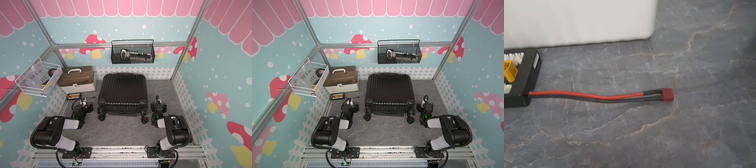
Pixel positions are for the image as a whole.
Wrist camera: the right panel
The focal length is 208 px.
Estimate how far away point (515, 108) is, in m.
0.21
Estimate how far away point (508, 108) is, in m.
0.21
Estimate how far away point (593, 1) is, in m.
0.22
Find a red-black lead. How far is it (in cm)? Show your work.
Position in the image: (601, 96)
Opposite edges: (529, 96), (673, 94)
Size in pixels = √((673 − 529)² + (96 − 94)²) = 144 px
Actual size ≈ 14.8 cm
Distance from the camera = focal length × actual size ÷ size in pixels = 208 × 14.8 ÷ 144 = 21.4 cm
